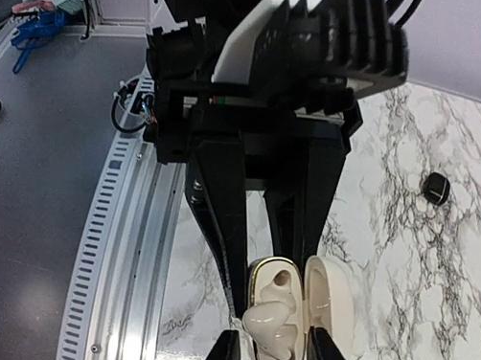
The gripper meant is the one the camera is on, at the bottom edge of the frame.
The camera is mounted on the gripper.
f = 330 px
forward distance from the fingertips along the tool axis to the cream pebble-shaped charging case at (319,303) = 3.1 centimetres.
the cream pebble-shaped charging case at (319,303) left-right offset relative to the gripper = 1.9 centimetres to the right.
the white earbud at (263,320) ahead of fingertips along the gripper's pointing direction = 2.3 centimetres.
the white earbud at (263,320) side-to-side offset relative to the gripper = 0.4 centimetres to the left.
